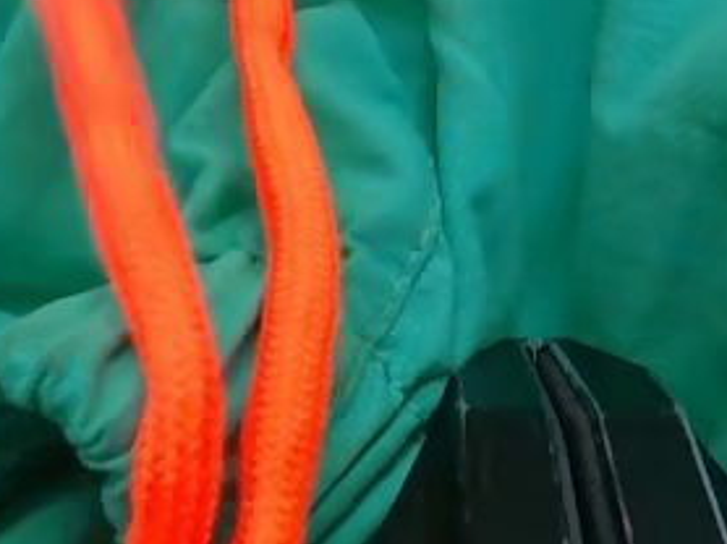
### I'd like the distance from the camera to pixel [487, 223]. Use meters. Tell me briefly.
The distance from the camera to pixel [487, 223] is 0.095 m.

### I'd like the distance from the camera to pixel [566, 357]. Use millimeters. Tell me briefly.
Pixel [566, 357] has a depth from the camera of 80 mm.

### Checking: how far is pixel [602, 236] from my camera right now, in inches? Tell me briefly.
Pixel [602, 236] lies at roughly 3.6 in from the camera.

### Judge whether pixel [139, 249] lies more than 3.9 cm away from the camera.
yes

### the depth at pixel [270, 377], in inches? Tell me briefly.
Along the camera's viewing axis, pixel [270, 377] is 3.0 in out.

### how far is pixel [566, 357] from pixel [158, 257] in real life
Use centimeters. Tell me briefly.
As the crow flies, pixel [158, 257] to pixel [566, 357] is 3.2 cm.

